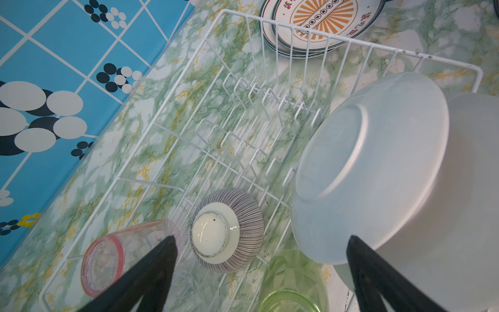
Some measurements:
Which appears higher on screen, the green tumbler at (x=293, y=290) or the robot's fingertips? the robot's fingertips
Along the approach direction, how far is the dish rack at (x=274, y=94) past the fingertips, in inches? 11.3 in
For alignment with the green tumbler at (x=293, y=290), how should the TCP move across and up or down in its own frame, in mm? 31 mm to the right, then 97 mm down
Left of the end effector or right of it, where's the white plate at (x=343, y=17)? right
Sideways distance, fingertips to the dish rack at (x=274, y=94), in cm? 3.2 cm to the right
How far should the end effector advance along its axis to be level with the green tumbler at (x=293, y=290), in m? 0.026 m
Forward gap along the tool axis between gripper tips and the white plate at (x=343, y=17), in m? 0.339 m
